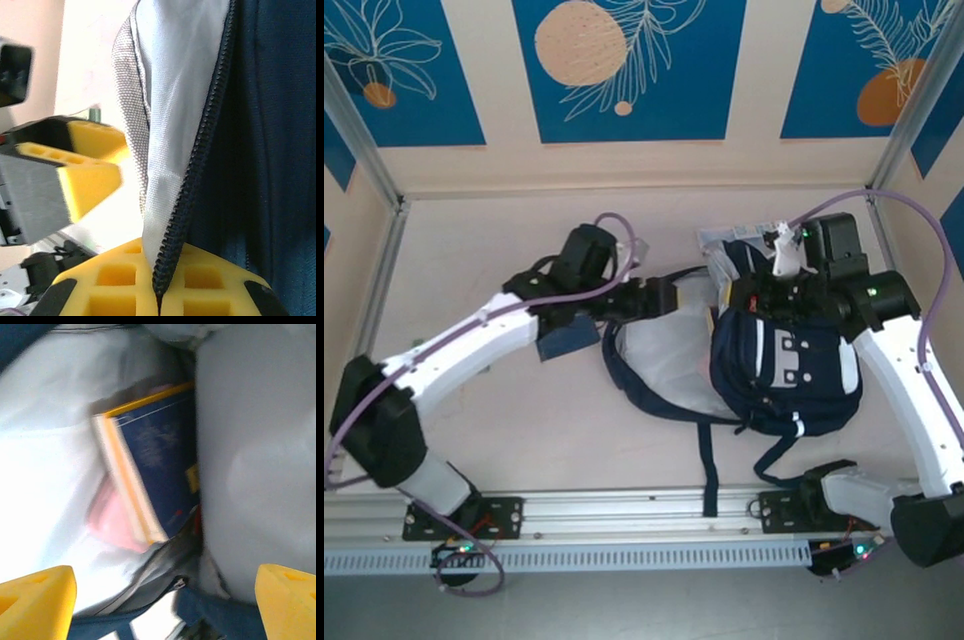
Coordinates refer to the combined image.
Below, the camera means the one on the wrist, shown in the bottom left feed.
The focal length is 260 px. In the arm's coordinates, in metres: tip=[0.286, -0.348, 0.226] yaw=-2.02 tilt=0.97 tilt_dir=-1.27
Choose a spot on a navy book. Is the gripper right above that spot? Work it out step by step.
Navy book: pixel (161, 472)
Going straight down, the gripper lands at: (6, 545)
Error right in the image ≈ 0.114 m
Error up in the image ≈ 0.068 m
Image right, in the arm's axes = (cos(yaw), sin(yaw)) = (cos(-2.02), sin(-2.02)) = (-0.434, -0.901)
Image up, in the arm's axes = (-sin(yaw), cos(yaw)) = (0.901, -0.434)
Move = error right × image right + error up × image up = 0.114 × (-0.434, -0.901) + 0.068 × (0.901, -0.434) = (0.012, -0.132) m
Goal = tip + move = (0.286, -0.348) + (0.012, -0.132) = (0.298, -0.480) m
Distance to move = √(0.012² + (-0.132)²) = 0.133 m
Lined up (within 0.02 m)? 0.133 ≥ 0.02, so no
